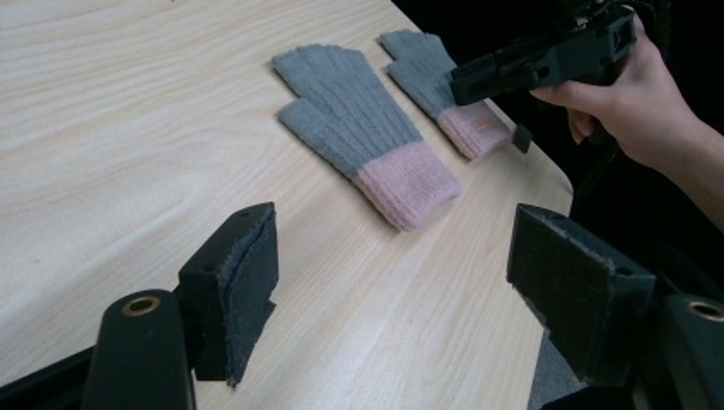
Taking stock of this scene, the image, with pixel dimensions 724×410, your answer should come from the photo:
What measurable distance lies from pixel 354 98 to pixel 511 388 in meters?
0.223

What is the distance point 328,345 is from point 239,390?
0.046 meters

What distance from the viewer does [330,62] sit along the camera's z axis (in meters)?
0.285

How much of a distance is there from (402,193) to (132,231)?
0.486 ft

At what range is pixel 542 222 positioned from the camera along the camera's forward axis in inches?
3.44

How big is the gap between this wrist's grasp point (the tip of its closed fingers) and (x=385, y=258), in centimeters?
12.0

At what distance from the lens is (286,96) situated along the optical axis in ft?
0.845

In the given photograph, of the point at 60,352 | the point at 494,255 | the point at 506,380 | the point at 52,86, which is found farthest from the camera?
the point at 494,255

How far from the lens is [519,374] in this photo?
23.8 cm

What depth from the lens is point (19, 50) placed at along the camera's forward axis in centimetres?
18.2

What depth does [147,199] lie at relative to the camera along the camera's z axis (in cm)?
17.7

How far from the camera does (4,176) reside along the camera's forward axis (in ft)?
0.502

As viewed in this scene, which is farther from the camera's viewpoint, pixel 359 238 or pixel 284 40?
pixel 284 40

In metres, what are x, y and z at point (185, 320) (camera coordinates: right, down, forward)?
(-0.033, 0.021, 0.068)

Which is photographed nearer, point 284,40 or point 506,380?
point 506,380

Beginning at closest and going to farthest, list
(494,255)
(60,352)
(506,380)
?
(60,352)
(506,380)
(494,255)

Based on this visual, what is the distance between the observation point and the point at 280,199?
0.215 metres

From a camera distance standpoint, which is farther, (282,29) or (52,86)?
(282,29)

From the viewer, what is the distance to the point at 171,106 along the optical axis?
20.9 cm

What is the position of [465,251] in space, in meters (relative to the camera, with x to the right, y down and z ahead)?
(0.075, 0.034, 0.269)

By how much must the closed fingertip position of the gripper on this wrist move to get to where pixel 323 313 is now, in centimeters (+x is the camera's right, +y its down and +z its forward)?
(-3.0, 4.9, 8.0)

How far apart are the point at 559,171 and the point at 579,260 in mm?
381

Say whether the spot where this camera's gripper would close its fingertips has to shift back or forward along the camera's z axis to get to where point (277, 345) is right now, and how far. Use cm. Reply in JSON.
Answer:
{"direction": "forward", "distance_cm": 6.1}

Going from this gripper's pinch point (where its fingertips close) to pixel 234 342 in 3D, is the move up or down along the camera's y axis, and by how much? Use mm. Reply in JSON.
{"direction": "down", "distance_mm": 20}

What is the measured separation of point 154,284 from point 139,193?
46mm

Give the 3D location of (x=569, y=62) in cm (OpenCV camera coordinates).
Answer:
(15.5, -10.7, 27.5)

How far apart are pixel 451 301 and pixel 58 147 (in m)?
0.228
